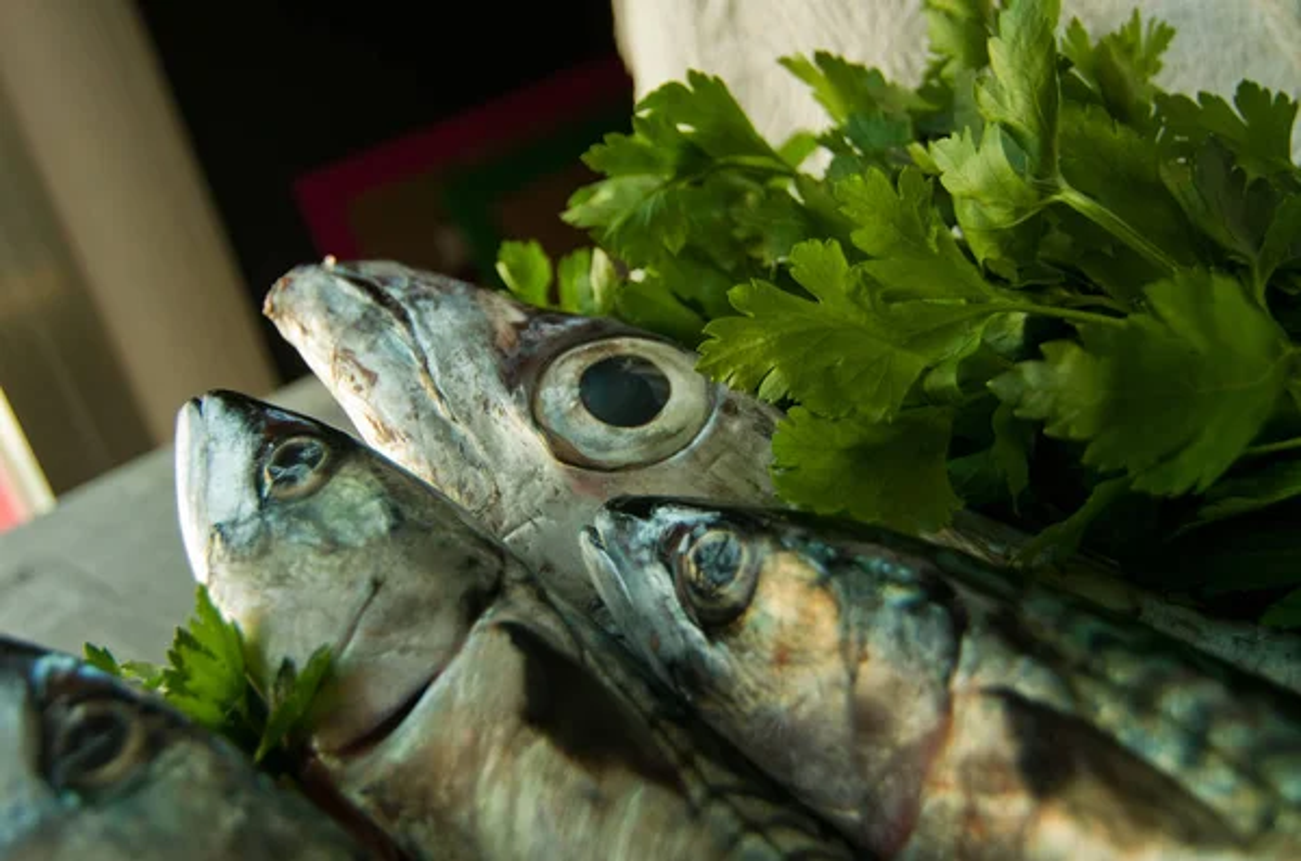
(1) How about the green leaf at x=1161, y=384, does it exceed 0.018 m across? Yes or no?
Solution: yes
